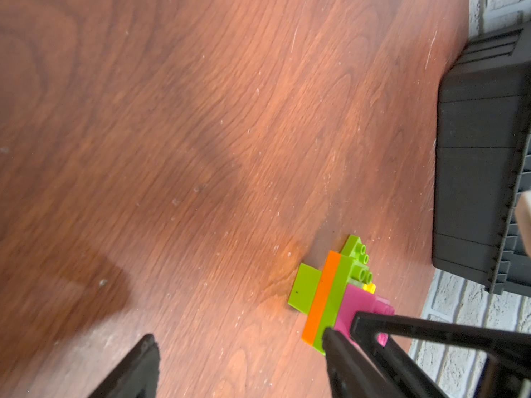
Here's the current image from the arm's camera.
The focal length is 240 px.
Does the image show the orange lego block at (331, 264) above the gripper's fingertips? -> yes
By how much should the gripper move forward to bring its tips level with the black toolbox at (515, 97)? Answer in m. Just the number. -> 0.254
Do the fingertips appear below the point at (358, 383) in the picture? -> no
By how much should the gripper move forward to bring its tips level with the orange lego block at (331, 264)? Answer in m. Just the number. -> 0.077
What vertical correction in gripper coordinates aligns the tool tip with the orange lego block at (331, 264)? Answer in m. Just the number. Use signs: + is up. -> -0.029
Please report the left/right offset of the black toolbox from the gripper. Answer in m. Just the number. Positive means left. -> -0.332
